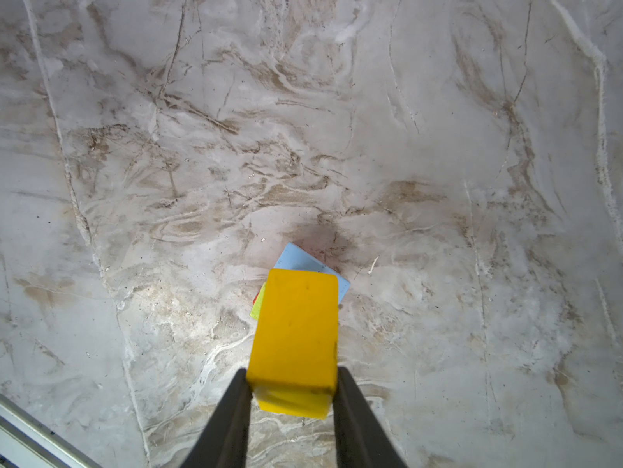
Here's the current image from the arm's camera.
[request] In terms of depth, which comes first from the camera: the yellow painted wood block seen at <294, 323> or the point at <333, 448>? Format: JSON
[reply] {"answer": "yellow painted wood block seen at <294, 323>"}
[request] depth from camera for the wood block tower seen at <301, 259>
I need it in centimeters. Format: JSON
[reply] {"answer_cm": 21.2}
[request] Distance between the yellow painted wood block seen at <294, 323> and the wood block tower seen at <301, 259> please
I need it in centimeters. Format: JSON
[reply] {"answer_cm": 11.5}
